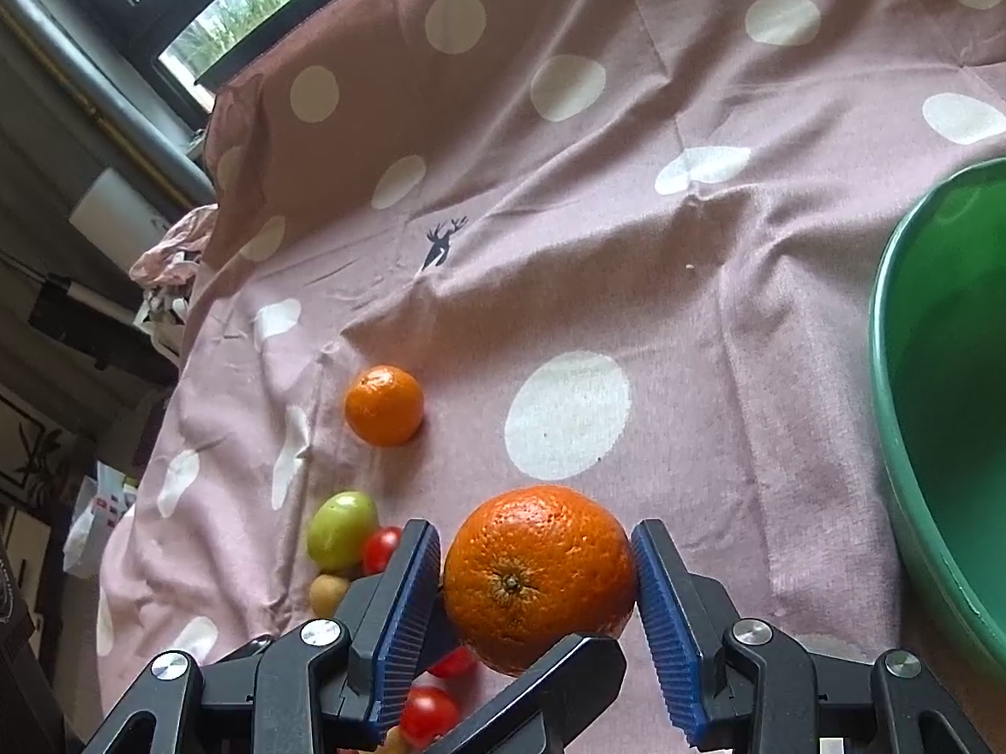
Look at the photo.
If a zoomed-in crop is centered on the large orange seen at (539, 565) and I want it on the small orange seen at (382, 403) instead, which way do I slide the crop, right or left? left
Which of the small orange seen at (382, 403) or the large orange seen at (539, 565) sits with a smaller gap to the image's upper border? the small orange
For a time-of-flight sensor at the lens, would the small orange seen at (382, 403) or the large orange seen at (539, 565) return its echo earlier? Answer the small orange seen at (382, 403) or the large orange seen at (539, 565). the large orange
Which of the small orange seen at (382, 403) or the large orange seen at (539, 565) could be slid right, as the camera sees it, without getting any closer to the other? the large orange
